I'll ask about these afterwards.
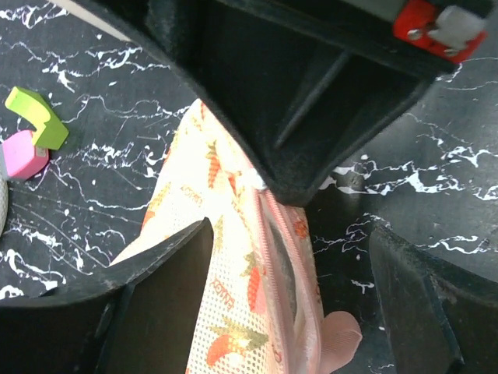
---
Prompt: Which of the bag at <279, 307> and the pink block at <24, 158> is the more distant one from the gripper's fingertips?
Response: pink block

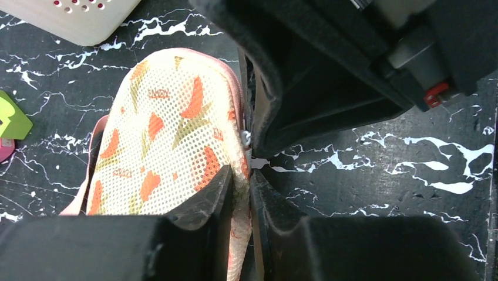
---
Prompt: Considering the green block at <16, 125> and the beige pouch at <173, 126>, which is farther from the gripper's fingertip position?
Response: green block

